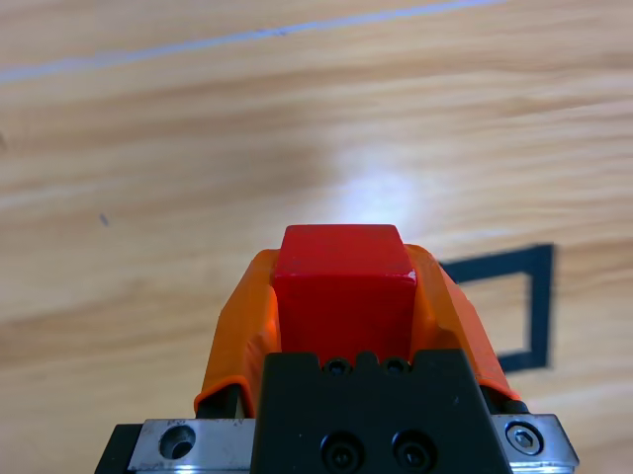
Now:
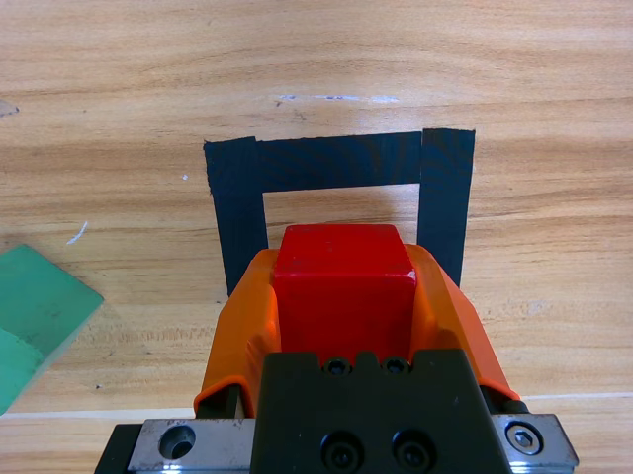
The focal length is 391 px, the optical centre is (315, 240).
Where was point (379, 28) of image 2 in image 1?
[506, 199]
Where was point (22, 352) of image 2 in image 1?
hidden
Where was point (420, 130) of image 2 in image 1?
[529, 246]
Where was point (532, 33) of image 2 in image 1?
[584, 192]
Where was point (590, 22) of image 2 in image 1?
[612, 184]
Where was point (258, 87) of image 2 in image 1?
[442, 234]
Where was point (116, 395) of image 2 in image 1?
hidden
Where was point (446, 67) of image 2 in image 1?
[541, 213]
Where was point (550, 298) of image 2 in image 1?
[607, 327]
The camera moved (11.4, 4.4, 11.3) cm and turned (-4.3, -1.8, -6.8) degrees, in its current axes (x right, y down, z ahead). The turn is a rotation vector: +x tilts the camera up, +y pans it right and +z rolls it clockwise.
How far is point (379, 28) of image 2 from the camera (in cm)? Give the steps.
Match in image 1: (506, 199)
Lens distortion: small
Without the rotation = (506, 199) rotated by (4.3, 1.8, 6.8) degrees = (529, 193)
Parallax in y = 193 - 28 = 165 px
Pixels from centre = 193 - 240 = -47 px
Depth = (focal length * move down - pixels from centre * move ahead) / parallax = (391 * 4.4 - (-47) * 11.3) / 165 = (1720.4 - (-531.1)) / 165 = 2251.5 / 165 = 13.6 cm
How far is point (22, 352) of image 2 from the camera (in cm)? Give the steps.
Match in image 1: hidden, so can't triangulate
Estimated depth ≈ 13.4 cm
